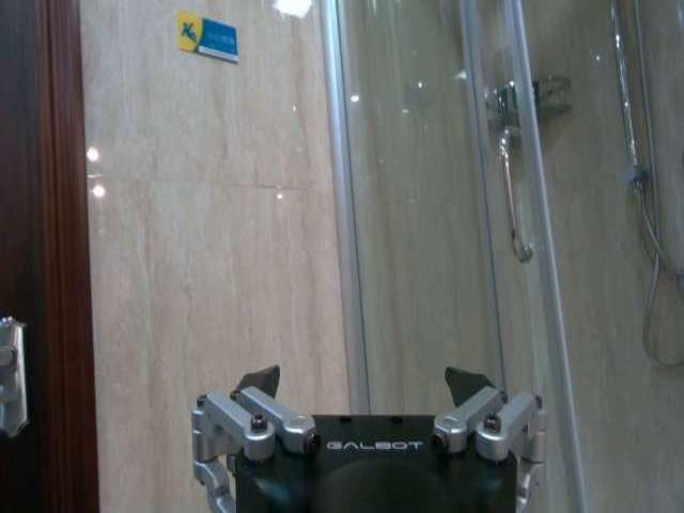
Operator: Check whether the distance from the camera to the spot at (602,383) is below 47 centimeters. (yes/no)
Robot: no
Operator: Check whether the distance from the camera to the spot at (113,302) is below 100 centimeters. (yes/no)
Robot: yes
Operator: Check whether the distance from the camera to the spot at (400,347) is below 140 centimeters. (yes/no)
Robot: yes
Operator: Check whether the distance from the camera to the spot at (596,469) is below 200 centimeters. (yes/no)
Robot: yes
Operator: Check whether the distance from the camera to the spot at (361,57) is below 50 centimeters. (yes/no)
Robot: no
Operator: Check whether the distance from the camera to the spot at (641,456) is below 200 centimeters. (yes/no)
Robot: yes
